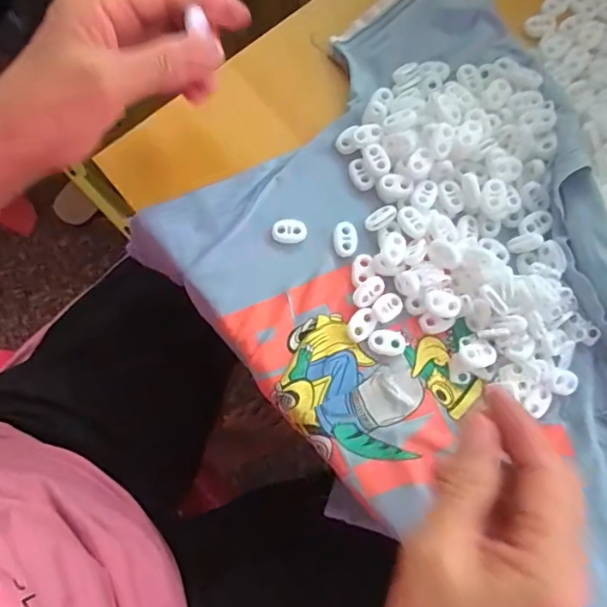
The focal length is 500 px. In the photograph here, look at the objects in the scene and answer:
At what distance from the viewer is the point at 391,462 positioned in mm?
298

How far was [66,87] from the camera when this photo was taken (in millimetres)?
252

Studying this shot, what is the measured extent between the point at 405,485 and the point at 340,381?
0.230 feet

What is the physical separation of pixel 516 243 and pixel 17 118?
11.51 inches

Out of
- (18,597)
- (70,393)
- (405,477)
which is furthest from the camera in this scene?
(70,393)

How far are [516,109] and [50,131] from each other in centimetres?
28.3

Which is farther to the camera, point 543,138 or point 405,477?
point 543,138

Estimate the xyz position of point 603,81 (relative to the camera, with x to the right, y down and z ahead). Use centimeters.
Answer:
(20.0, -14.8, 33.6)

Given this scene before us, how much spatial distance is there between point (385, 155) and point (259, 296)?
0.407 feet

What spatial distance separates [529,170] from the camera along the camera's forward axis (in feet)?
1.054

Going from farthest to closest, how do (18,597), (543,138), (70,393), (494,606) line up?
(70,393), (543,138), (18,597), (494,606)

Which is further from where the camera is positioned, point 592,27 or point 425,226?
point 592,27

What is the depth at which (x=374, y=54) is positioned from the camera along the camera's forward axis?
14.38 inches

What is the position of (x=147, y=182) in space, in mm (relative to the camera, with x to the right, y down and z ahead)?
(-119, -93, 387)

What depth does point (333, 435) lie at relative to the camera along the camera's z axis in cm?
30.3

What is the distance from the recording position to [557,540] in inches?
7.63

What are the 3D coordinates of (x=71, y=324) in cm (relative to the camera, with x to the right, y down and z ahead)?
(-20.2, 1.8, 43.9)

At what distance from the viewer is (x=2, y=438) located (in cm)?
38.7

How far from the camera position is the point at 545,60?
0.346 m

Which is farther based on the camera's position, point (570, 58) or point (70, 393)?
point (70, 393)

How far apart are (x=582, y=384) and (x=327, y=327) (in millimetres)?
157

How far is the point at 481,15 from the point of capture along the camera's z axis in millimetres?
352

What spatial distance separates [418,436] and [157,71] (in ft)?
0.824
